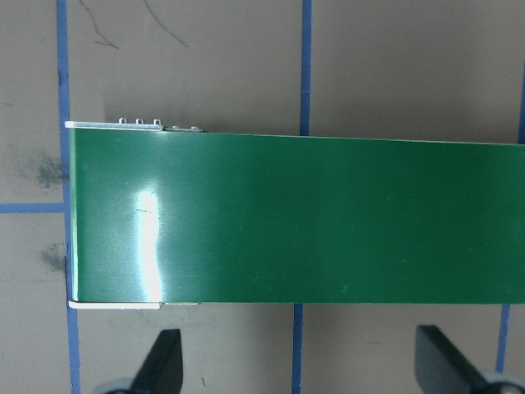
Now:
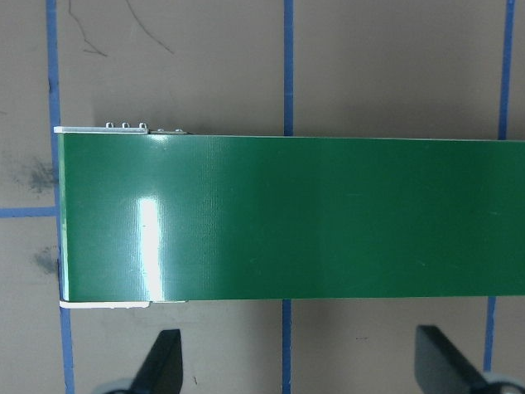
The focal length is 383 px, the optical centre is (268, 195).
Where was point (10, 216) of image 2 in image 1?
[16, 211]
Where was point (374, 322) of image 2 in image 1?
[386, 326]
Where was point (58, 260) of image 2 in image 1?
[66, 257]
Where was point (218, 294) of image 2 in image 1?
[230, 296]
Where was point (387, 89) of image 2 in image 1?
[407, 88]
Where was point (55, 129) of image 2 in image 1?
[67, 124]
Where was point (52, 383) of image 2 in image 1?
[57, 382]
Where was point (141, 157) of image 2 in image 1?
[154, 154]
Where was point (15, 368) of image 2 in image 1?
[20, 366]
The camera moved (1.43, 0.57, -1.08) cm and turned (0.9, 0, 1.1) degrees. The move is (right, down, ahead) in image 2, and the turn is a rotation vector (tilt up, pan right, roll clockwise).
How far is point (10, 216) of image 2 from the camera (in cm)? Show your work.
Match in image 1: (16, 211)
Lens distortion: small
Corrected for the turn = (16, 211) rotated by (-0.9, 0, -1.1) degrees = (16, 222)
Parallax in x = 16 - 10 = 6 px, too small to triangulate
Estimated depth: about 40.0 cm
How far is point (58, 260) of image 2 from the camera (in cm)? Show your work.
Match in image 1: (66, 257)
Lens distortion: small
Corrected for the turn = (66, 257) rotated by (-0.9, 0, -1.1) degrees = (67, 267)
Parallax in x = 67 - 58 = 9 px, too small to triangulate
Estimated depth: about 40.7 cm
